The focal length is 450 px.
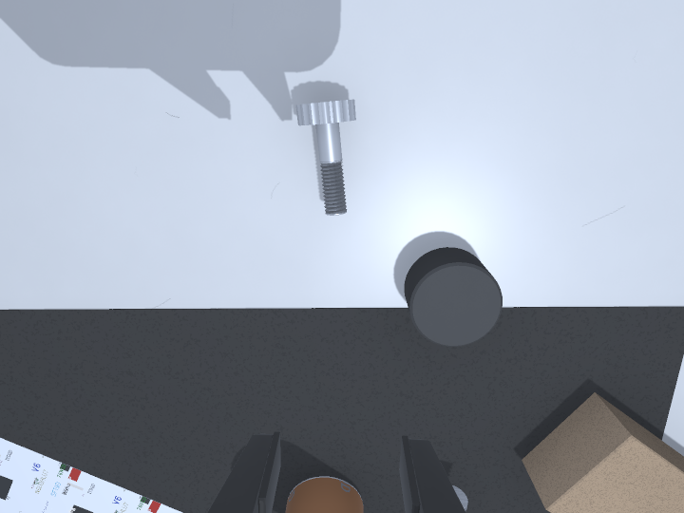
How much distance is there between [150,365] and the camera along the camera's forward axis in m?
0.285

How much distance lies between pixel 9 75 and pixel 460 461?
1.145 ft

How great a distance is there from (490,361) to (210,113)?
0.218 m

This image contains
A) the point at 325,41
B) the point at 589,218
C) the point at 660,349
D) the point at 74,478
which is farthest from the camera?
the point at 74,478

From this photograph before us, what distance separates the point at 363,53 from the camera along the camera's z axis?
0.743 feet

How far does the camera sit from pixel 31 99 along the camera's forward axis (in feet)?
0.774

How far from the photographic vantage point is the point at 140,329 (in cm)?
27.7

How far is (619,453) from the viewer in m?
0.250

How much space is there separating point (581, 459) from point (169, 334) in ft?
0.843

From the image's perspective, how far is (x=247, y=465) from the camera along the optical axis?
7.8 cm

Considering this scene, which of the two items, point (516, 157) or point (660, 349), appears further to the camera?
point (660, 349)

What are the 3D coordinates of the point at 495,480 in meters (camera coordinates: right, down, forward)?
(0.105, 0.153, 0.309)

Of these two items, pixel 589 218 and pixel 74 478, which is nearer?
pixel 589 218

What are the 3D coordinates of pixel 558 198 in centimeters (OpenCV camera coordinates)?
(11.9, -3.2, 24.8)

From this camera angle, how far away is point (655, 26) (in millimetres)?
220

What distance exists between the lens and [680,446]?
11.73 inches

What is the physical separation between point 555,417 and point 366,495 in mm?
138

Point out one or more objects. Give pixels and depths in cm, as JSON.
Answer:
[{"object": "box", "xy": [605, 465], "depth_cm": 25.3}, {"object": "cylinder", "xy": [452, 297], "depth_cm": 23.5}, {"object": "bolt", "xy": [329, 146], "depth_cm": 22.1}]
